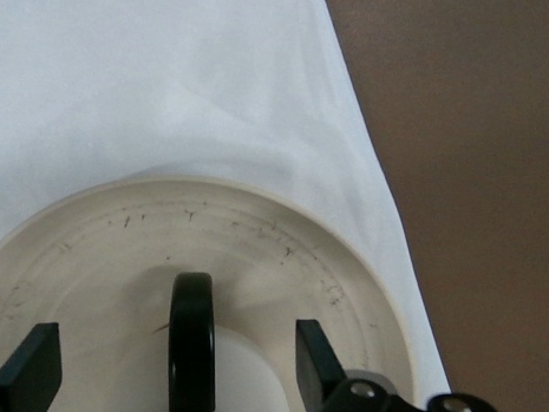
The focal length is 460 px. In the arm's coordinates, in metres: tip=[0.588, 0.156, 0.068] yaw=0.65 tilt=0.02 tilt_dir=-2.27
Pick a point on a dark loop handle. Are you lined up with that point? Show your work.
Dark loop handle: pixel (190, 345)
Where the gripper would land: (178, 331)
Offset right in the image ≈ 0.005 m
Offset up in the image ≈ -0.004 m
Image right, in the arm's axes = (cos(yaw), sin(yaw)) = (cos(0.65), sin(0.65)) = (0.796, 0.605)
Image up, in the arm's axes = (-sin(yaw), cos(yaw)) = (-0.605, 0.796)
Move = offset right × image right + offset up × image up = 0.005 × (0.796, 0.605) + (-0.004) × (-0.605, 0.796) = (0.006, 0.000) m
New position = tip + move = (0.588, 0.156) + (0.006, 0.000) = (0.594, 0.156) m
Distance to move = √(0.006² + 0.000²) = 0.006 m
Lined up (within 0.02 m)? 0.006 < 0.02, so yes
